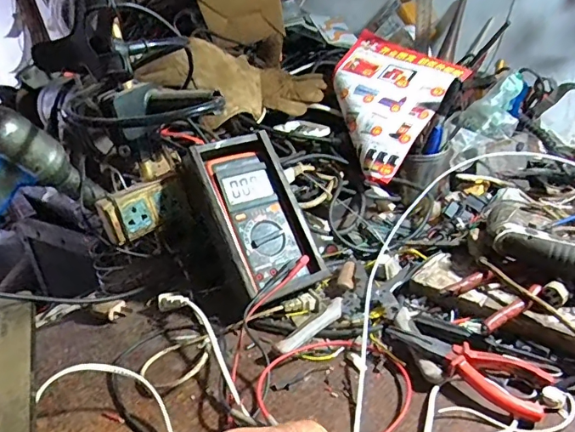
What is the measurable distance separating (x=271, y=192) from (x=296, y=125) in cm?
28.3

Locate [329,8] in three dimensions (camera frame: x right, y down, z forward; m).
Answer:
(0.110, -0.542, 1.245)

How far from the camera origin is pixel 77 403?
45.9cm

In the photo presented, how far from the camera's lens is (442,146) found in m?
0.749

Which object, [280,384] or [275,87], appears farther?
[275,87]

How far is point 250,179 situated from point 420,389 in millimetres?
309

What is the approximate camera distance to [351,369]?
0.463m

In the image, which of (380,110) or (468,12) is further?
(468,12)

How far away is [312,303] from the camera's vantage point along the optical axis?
549 millimetres

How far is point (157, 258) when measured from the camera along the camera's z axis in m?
0.636

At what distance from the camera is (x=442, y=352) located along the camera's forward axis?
1.442ft

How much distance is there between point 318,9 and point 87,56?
100.0 centimetres

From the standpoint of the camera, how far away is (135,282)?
24.59 inches

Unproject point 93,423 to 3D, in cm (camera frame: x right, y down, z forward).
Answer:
(-17.2, 18.4, 43.5)

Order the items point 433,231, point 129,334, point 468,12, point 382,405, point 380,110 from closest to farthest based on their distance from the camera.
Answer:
point 382,405, point 129,334, point 433,231, point 380,110, point 468,12

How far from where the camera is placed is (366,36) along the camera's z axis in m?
0.883

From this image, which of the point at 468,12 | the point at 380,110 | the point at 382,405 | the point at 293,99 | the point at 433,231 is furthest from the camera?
the point at 468,12

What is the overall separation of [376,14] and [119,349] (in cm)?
97.2

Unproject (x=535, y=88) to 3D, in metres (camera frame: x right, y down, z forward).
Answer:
(0.496, -0.254, 0.929)

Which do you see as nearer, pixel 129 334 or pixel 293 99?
pixel 129 334

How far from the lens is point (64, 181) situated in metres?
0.555

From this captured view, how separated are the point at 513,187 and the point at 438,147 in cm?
12.8

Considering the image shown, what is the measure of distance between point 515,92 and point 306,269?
0.499 metres
